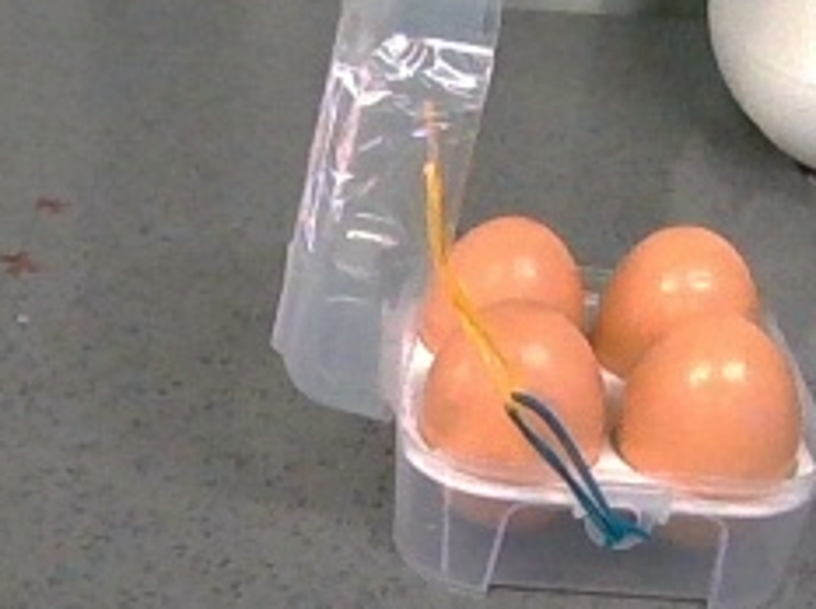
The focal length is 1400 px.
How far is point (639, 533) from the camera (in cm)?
30.4
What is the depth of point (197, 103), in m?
0.603
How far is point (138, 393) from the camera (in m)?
0.393
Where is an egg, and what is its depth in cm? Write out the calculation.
Position in the image: (712, 407)
Edges: (625, 402), (796, 402)
Apparent span = 796 - 625 = 171 px
True span ≈ 3.8 cm
Depth = focal length × true span / apparent span = 1400 × 3.8 / 171 = 31.1 cm
